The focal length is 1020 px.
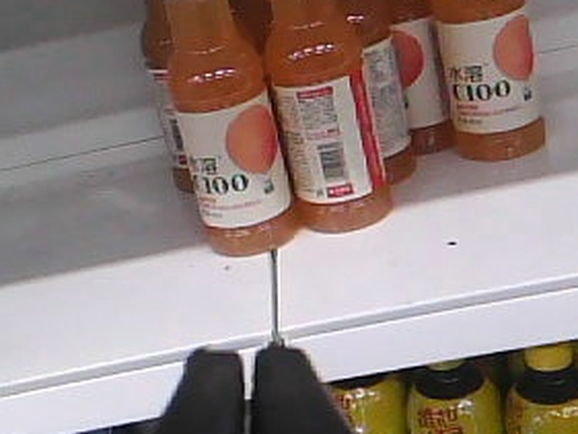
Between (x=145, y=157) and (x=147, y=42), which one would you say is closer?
(x=147, y=42)

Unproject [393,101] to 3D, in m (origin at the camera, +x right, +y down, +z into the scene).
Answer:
(0.073, -0.080, 0.712)

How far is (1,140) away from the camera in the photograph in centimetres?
88.1

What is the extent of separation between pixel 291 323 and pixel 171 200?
23.4 cm

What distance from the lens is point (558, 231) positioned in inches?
24.32

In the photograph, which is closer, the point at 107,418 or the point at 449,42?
the point at 107,418

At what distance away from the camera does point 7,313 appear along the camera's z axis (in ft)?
2.209

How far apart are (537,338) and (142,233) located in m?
0.303

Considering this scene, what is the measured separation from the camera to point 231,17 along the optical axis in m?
0.637

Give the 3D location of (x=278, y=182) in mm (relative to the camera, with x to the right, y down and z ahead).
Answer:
(-7, -23, 666)

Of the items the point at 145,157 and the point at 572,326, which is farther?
the point at 145,157

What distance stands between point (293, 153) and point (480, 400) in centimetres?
21.3

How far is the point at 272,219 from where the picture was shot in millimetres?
669

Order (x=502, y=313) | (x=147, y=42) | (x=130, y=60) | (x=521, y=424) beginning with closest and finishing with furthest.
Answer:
1. (x=502, y=313)
2. (x=521, y=424)
3. (x=147, y=42)
4. (x=130, y=60)

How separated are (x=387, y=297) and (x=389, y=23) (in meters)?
0.227

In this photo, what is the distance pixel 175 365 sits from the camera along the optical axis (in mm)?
581

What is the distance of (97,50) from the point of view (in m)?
0.855

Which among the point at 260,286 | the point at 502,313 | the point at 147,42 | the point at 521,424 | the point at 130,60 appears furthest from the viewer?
the point at 130,60

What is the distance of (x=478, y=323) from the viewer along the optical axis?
1.869 feet

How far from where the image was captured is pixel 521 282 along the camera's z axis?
1.883 feet

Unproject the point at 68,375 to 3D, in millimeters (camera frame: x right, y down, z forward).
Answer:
(-127, 92, 587)

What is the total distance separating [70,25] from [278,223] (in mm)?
299

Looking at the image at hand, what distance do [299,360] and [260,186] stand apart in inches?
21.58
